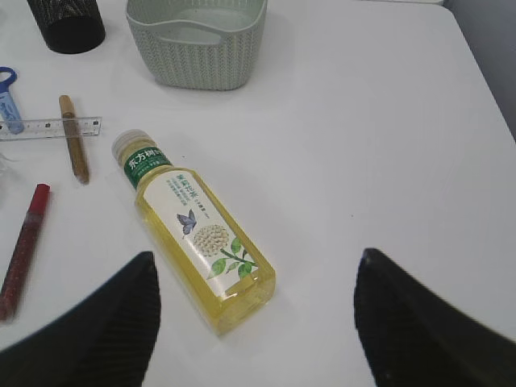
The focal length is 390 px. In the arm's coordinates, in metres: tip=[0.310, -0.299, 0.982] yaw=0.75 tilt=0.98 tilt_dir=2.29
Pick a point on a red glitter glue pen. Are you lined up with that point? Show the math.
Red glitter glue pen: pixel (24, 250)
Spot straight below the gripper: (237, 362)
Gap right in the picture: about -0.187 m
Gap up in the picture: about 0.092 m
Picture right, in the arm's axes = (cos(yaw), sin(yaw)) = (cos(0.75), sin(0.75)) = (0.732, 0.682)
Picture up, in the arm's axes = (-sin(yaw), cos(yaw)) = (-0.682, 0.732)
Move = gap right * picture right + gap up * picture up = -0.187 * (0.732, 0.682) + 0.092 * (-0.682, 0.732) = (-0.200, -0.060) m
Goal = tip + move = (0.310, -0.299) + (-0.200, -0.060) = (0.110, -0.359) m
Distance to move = sqrt((-0.200)^2 + (-0.060)^2) = 0.209 m
Lined up (within 0.02 m)? 0.209 >= 0.02, so no
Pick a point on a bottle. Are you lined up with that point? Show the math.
Bottle: pixel (228, 277)
Spot straight below the gripper: (237, 362)
Gap right in the picture: about -0.009 m
Gap up in the picture: about 0.048 m
Picture right, in the arm's axes = (cos(yaw), sin(yaw)) = (cos(0.75), sin(0.75)) = (0.732, 0.682)
Picture up, in the arm's axes = (-sin(yaw), cos(yaw)) = (-0.682, 0.732)
Move = gap right * picture right + gap up * picture up = -0.009 * (0.732, 0.682) + 0.048 * (-0.682, 0.732) = (-0.039, 0.029) m
Goal = tip + move = (0.310, -0.299) + (-0.039, 0.029) = (0.271, -0.270) m
Distance to move = sqrt((-0.039)^2 + 0.029^2) = 0.049 m
Lined up (within 0.02 m)? 0.049 >= 0.02, so no
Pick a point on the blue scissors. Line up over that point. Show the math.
Blue scissors: pixel (10, 112)
Spot straight below the gripper: (237, 362)
Gap right in the picture: about -0.260 m
Gap up in the picture: about 0.265 m
Picture right, in the arm's axes = (cos(yaw), sin(yaw)) = (cos(0.75), sin(0.75)) = (0.732, 0.682)
Picture up, in the arm's axes = (-sin(yaw), cos(yaw)) = (-0.682, 0.732)
Move = gap right * picture right + gap up * picture up = -0.260 * (0.732, 0.682) + 0.265 * (-0.682, 0.732) = (-0.371, 0.017) m
Goal = tip + move = (0.310, -0.299) + (-0.371, 0.017) = (-0.061, -0.282) m
Distance to move = sqrt((-0.371)^2 + 0.017^2) = 0.371 m
Lined up before the move (within 0.02 m)? 0.371 >= 0.02, so no
